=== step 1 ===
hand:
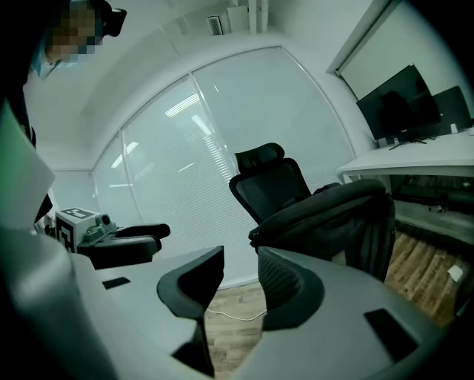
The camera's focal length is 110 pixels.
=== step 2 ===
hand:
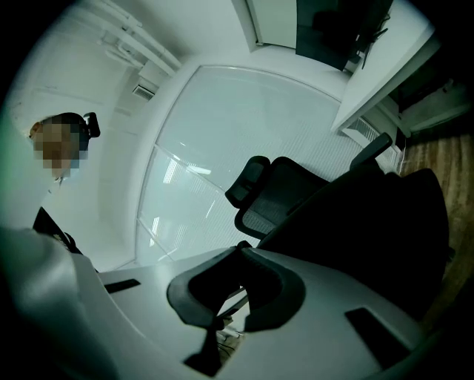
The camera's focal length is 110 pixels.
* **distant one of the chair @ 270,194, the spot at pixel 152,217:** the spot at pixel 152,217
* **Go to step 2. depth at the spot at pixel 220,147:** 96.0 cm
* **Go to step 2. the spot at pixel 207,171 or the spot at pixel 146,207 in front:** the spot at pixel 207,171
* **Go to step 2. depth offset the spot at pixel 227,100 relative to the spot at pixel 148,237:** -50.5 cm
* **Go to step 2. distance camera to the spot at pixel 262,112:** 83.0 cm
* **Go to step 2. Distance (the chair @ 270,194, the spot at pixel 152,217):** 156.9 cm
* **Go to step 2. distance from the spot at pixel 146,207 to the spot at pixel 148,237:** 51.3 cm
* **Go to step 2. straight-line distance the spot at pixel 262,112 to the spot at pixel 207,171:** 72.1 cm
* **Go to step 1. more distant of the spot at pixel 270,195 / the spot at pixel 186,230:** the spot at pixel 186,230
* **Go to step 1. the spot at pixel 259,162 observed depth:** 73.8 cm
